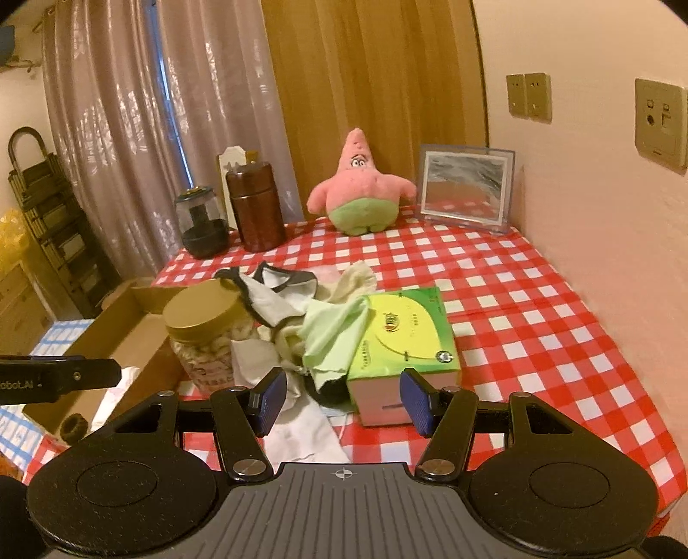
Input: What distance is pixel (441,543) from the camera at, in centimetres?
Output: 4.0 centimetres from the camera.
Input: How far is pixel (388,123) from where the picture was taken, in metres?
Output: Roughly 0.689 metres from the viewpoint.
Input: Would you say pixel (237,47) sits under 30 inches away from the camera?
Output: No
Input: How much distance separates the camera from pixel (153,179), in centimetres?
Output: It's 157.5 centimetres away.
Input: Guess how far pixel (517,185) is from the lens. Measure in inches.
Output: Close to 23.5 inches.
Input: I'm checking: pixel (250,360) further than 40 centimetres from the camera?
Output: No
